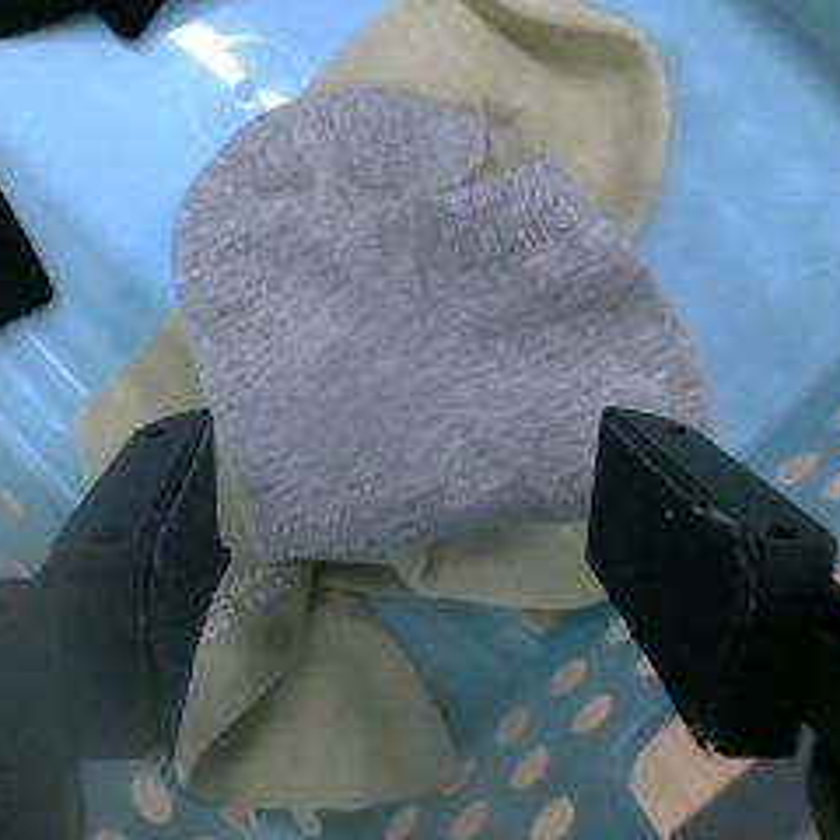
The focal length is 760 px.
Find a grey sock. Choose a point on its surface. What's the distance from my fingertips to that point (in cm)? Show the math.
Where the fingertips would meet: at (398, 463), depth ≈ 11.2 cm
Grey sock: at (428, 316), depth ≈ 13.9 cm
Ahead = object depth - fingertip depth = 13.9 - 11.2 = 2.7 cm
Right of the fingertips ≈ 0.8 cm
Down from the fingertips ≈ -2.5 cm
Distance = √(ahead² + right² + down²) = √(2.7² + 0.8² + (-2.5)²) = 3.8 cm
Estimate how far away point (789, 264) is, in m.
0.17
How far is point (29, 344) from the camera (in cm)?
17.8
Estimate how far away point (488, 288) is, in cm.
13.5
